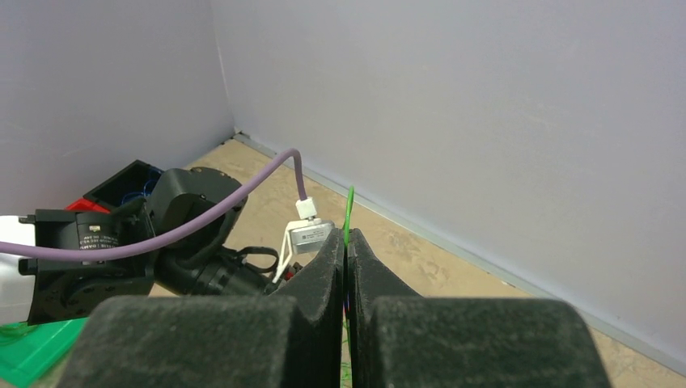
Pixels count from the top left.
Estimate the true distance between the spot at pixel (548, 107) and the spot at pixel (459, 110).
1. 190 mm
2. 123 mm
3. 79 mm
2. 123 mm
What's the camera depth reading for the spot at pixel (548, 107)?
1. 894 mm
2. 463 mm
3. 1727 mm
4. 240 mm
2. 463 mm
Determine whether the spot at pixel (200, 188) is positioned farther from the camera than the spot at pixel (450, 271).
1. No
2. Yes
1. No
Is the spot at pixel (328, 23) or is the spot at pixel (572, 177) the farther one from the camera?
1. the spot at pixel (572, 177)
2. the spot at pixel (328, 23)
2. the spot at pixel (328, 23)
